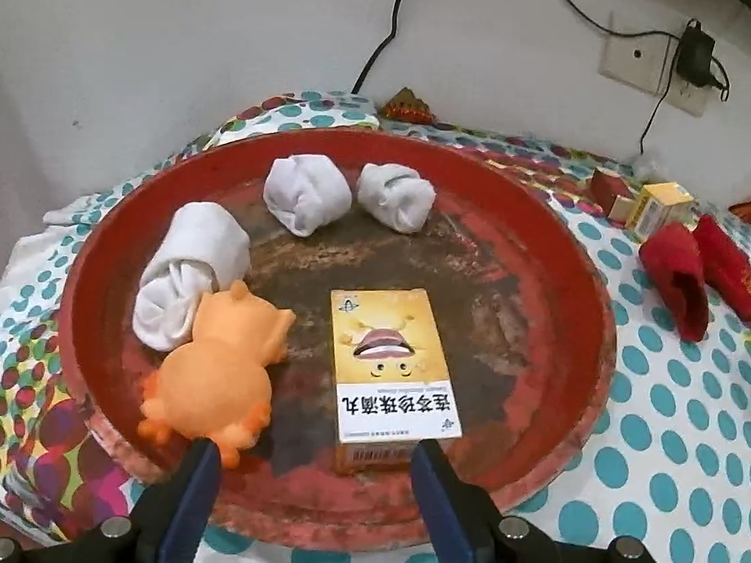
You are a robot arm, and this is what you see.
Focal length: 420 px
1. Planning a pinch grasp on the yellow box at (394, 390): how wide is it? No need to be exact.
Approximately 5 centimetres
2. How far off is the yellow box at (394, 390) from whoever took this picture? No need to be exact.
Approximately 17 centimetres
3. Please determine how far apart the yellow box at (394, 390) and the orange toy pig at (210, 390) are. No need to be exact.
Approximately 8 centimetres
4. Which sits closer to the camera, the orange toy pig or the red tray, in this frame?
The orange toy pig
